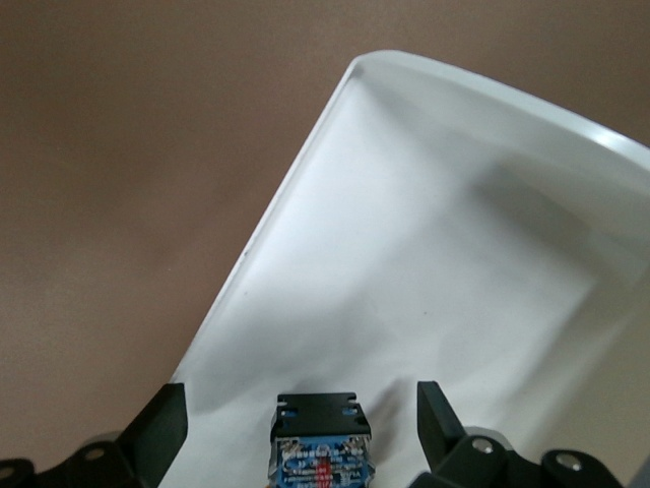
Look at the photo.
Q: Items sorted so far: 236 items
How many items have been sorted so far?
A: 236 items
Q: How far away from the viewer does the point at x=317, y=442 sit? [cm] No need to be exact. Reply in plain English.
A: In camera coordinates, the point at x=317, y=442 has a depth of 13 cm.
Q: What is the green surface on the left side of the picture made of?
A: The surface there is brown, not green; its material is unclear.
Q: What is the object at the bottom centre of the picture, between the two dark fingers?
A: A small packet with a black top and a blue patterned body
Q: Length of the straight line joining the point at x=427, y=264 and the spot at pixel x=183, y=29? [cm] No need to be exact. Reply in plain English.
A: A string stretched from the point at x=427, y=264 to the spot at pixel x=183, y=29 would measure 30 cm.
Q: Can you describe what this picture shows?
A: A gripper's two black fingers reach over a white tray or bin on a plain brown surface, with a small patterned item between them.
